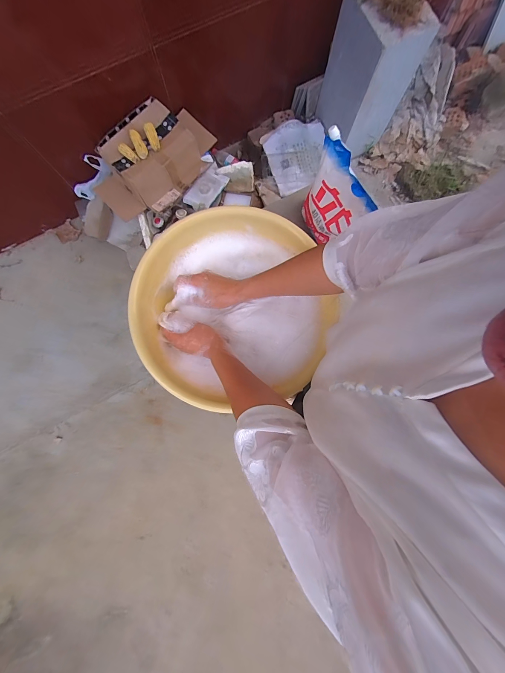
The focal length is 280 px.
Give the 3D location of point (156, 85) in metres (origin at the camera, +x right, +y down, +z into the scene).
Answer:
(-0.414, -1.083, 1.216)

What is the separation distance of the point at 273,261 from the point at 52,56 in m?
1.594

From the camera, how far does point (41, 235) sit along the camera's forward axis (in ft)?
5.132

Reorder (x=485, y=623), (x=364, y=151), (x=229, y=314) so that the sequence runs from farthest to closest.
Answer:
(x=364, y=151), (x=229, y=314), (x=485, y=623)

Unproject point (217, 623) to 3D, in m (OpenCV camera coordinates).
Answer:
(-0.158, 1.307, 1.282)

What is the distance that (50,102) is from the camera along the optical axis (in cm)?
108.9

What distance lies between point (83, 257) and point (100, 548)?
1.475 metres

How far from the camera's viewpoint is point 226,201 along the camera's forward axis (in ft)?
4.079

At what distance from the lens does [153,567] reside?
133.4 cm

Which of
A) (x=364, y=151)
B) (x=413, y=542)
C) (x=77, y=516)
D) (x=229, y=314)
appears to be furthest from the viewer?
(x=364, y=151)

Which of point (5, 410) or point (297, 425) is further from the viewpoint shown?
point (5, 410)

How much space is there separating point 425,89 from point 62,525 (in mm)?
3059

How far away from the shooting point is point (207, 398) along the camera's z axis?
0.509 meters

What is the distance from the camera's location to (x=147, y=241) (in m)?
1.304

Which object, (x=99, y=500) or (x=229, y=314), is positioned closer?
(x=229, y=314)

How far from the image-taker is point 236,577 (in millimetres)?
1322

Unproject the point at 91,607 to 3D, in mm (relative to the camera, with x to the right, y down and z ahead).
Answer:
(-748, 1261, 1306)

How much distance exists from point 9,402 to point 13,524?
1.927 ft

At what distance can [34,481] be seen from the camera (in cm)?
139.3

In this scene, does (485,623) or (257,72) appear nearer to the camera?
(485,623)

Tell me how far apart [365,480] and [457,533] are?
6.3cm

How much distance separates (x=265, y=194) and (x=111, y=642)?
2153 mm

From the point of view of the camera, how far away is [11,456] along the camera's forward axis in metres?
1.415
